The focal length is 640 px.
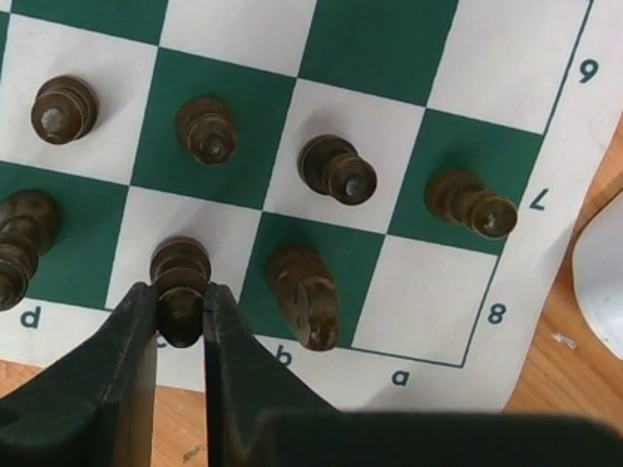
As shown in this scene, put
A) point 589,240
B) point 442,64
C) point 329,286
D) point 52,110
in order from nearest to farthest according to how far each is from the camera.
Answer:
point 52,110 → point 329,286 → point 442,64 → point 589,240

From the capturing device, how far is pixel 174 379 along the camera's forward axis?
0.186 m

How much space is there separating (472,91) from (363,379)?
90 millimetres

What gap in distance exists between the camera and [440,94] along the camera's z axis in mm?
180

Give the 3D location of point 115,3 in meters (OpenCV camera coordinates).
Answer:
(-0.048, -0.057, 0.150)

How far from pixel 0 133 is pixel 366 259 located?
0.107 m

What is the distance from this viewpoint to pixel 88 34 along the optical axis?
0.495 feet

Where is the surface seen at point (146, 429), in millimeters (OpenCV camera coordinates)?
(-31, 36, 116)

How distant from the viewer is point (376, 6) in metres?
0.168

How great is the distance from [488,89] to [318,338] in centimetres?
8.5

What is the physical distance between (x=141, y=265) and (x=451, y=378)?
10.3 cm

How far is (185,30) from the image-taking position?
0.157 m

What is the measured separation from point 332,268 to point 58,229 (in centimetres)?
7.8

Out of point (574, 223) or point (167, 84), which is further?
point (574, 223)

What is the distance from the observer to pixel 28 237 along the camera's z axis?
0.142m

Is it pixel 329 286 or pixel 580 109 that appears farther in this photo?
pixel 580 109

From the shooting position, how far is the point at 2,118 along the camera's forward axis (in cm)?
15.1

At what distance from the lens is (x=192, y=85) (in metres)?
0.162

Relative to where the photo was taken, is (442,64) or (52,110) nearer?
(52,110)

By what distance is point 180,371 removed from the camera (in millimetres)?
186

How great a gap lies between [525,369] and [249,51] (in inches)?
5.30

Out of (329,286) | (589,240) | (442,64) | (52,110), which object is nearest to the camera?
(52,110)

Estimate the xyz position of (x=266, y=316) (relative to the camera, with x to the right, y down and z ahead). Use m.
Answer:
(-0.014, 0.024, 0.187)
